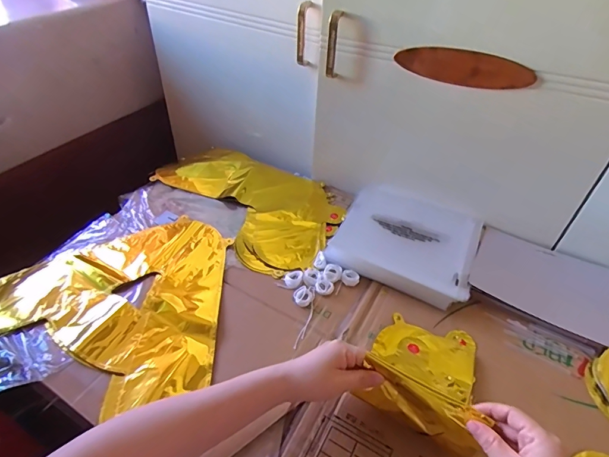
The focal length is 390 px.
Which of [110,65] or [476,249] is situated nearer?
[476,249]

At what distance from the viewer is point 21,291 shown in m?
0.59

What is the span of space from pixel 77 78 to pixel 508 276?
1.10 metres

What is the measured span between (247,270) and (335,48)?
0.39 metres

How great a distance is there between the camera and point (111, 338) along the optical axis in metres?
0.53

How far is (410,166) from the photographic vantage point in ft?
2.45

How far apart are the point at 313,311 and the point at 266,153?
75.6cm

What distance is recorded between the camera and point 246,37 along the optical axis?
1.08 m

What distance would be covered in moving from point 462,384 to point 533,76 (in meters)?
0.43

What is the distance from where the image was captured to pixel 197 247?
66.2 cm

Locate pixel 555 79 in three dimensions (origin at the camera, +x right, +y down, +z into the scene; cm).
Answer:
(34.4, -20.4, 56.1)

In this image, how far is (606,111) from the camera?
0.56m

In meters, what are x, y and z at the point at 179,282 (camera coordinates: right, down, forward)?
(-0.194, 0.085, 0.601)

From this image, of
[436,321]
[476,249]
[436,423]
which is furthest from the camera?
[476,249]

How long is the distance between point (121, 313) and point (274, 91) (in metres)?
0.83

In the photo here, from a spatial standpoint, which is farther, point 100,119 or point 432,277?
point 100,119

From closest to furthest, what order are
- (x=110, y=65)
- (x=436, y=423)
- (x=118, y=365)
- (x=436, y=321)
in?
(x=436, y=423) < (x=118, y=365) < (x=436, y=321) < (x=110, y=65)

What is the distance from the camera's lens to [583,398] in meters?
0.51

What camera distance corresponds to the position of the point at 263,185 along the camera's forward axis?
81.3 centimetres

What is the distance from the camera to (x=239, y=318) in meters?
0.57

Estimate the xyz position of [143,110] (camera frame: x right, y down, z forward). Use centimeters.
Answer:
(-47.1, -34.5, 112.7)

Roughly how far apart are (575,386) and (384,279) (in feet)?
0.90

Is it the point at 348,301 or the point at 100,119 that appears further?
the point at 100,119
